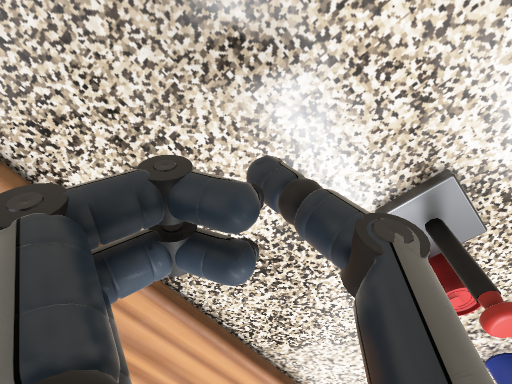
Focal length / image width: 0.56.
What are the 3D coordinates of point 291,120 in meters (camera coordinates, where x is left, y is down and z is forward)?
(-0.028, -0.056, 0.230)

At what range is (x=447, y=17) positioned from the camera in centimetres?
19.1

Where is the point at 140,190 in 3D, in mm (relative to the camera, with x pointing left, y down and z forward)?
(31, 0, 79)

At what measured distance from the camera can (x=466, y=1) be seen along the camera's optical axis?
0.19 meters

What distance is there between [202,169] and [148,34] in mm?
107

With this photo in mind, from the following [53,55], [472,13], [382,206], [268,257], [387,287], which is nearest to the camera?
[387,287]

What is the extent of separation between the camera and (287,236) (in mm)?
295

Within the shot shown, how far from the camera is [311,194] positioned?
0.10 m

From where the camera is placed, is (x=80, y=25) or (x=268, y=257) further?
(x=268, y=257)

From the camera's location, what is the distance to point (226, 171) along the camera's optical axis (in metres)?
0.26

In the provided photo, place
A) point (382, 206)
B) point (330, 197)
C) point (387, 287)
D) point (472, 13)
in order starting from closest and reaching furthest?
point (387, 287) < point (330, 197) < point (472, 13) < point (382, 206)

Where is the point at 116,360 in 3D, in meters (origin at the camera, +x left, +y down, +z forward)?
(0.022, 0.027, 0.047)

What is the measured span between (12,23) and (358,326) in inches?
10.65

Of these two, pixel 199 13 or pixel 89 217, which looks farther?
pixel 199 13

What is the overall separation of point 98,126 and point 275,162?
0.607ft

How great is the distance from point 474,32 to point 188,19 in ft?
0.62

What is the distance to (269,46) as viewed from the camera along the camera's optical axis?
0.665ft

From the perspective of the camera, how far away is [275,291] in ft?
1.11

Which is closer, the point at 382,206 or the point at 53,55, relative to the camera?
the point at 53,55

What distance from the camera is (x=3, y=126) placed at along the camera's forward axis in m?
0.24

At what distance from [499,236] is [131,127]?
35.3cm

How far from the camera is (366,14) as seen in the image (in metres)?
0.19

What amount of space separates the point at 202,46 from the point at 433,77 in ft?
0.54
